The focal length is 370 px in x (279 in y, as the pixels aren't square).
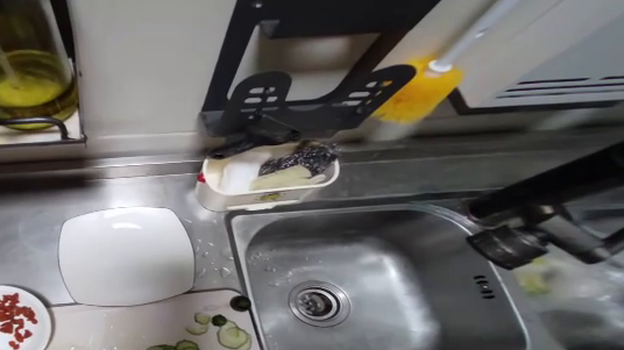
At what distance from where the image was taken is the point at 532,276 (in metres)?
0.911

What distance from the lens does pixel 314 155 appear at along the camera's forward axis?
563 millimetres

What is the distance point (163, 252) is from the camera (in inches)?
17.86

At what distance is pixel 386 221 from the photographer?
790 millimetres

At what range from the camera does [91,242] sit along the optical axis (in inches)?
16.60

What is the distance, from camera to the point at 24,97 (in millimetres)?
235

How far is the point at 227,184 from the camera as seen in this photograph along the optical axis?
0.524 m

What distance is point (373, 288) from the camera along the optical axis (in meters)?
0.784

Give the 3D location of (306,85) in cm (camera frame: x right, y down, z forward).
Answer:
(-1.2, -12.9, 49.1)

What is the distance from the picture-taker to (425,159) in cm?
71.6

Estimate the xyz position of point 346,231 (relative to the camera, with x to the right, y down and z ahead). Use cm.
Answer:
(6.6, 14.5, 81.1)

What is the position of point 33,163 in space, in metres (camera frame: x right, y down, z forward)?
(-0.365, -0.040, 0.442)
